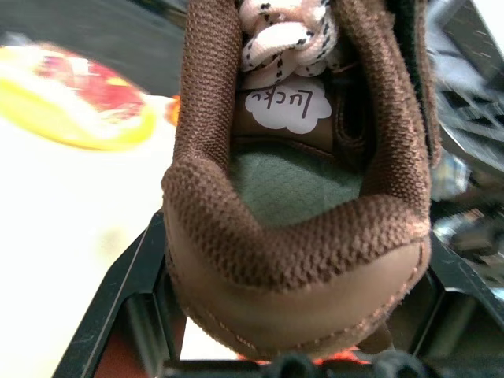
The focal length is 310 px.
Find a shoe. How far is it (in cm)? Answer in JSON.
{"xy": [296, 183], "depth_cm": 7.7}
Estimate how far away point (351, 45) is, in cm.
6.2
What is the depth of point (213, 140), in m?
0.066
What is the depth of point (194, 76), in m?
0.066
